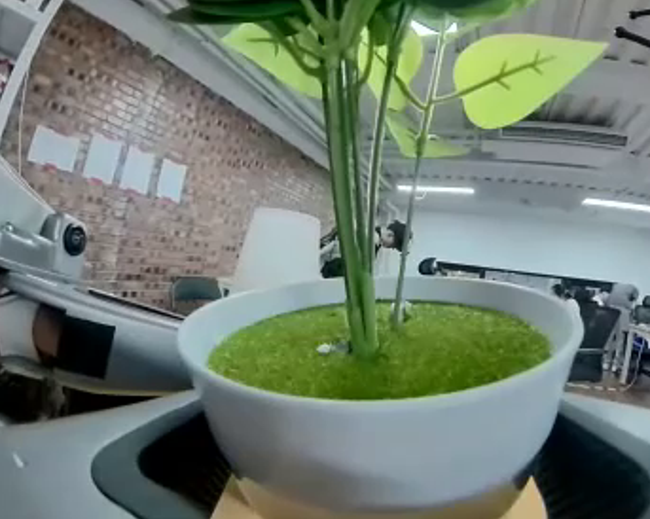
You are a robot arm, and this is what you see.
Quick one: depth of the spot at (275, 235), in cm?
44.7 centimetres

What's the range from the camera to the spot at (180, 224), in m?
2.419 metres

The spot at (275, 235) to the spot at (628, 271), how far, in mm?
5654 millimetres

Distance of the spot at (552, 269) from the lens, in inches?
161.0 inches

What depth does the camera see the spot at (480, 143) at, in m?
2.861 metres

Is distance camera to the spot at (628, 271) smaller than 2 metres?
No

